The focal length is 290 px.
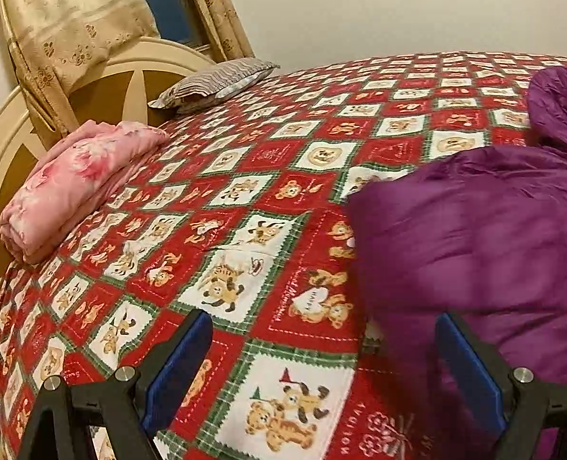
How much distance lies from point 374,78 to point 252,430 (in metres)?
0.85

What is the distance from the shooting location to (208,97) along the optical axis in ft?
3.70

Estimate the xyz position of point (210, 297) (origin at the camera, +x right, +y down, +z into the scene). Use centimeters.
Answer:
(-6.6, 6.0, 25.5)

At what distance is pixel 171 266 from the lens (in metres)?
0.31

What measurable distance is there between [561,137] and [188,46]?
1857mm

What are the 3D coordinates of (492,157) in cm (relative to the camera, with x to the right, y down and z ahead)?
(21.0, -7.6, 23.8)

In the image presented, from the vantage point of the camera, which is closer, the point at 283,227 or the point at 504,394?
the point at 504,394

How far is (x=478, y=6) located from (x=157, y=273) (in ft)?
7.32

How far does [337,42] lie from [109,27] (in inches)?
60.88

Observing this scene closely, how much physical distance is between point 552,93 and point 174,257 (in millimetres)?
554

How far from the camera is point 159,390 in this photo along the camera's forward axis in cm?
7.0

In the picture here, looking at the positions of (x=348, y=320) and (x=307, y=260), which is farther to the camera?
(x=307, y=260)

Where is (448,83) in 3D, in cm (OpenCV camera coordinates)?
(37.5, -34.8, 54.5)

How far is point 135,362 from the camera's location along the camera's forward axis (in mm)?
213

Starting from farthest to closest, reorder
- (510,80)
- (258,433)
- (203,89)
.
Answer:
(203,89) → (510,80) → (258,433)

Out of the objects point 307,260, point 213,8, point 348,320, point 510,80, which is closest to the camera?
point 348,320

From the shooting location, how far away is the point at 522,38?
3.782 feet

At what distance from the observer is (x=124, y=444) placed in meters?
0.04

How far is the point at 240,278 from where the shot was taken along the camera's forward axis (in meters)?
0.26

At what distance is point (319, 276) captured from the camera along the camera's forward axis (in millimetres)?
242

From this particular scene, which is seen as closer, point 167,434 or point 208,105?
point 167,434

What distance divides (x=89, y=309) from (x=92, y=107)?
1056 mm

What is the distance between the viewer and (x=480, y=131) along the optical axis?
321mm
